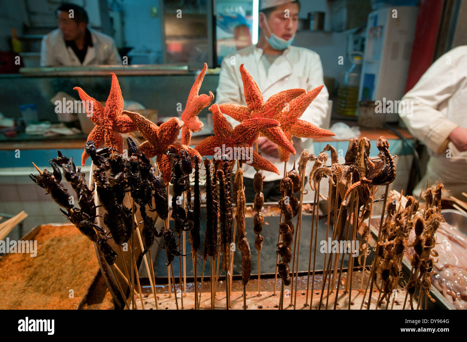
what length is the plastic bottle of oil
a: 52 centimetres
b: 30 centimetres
b

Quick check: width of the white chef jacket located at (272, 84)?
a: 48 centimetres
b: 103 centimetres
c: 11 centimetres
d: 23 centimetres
a

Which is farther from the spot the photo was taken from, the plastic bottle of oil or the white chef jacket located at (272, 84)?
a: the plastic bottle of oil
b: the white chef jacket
a

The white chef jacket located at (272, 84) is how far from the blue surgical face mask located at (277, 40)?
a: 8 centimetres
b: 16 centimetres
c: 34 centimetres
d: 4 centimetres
b

